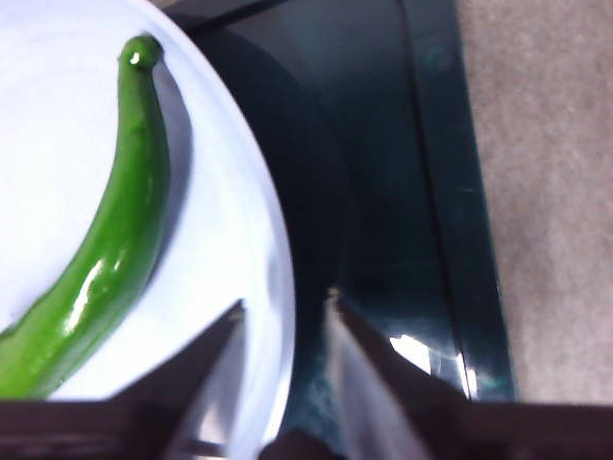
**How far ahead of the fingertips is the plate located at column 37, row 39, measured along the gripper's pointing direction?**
0.061 m

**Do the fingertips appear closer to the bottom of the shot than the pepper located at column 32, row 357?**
no

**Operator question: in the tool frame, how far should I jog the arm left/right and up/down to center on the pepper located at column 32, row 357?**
left 0.083 m; down 0.025 m

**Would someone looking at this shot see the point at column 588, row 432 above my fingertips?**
no

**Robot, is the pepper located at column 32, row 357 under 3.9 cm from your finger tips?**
no

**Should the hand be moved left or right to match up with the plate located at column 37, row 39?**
left

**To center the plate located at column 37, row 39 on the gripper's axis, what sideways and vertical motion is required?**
left 0.087 m; up 0.072 m

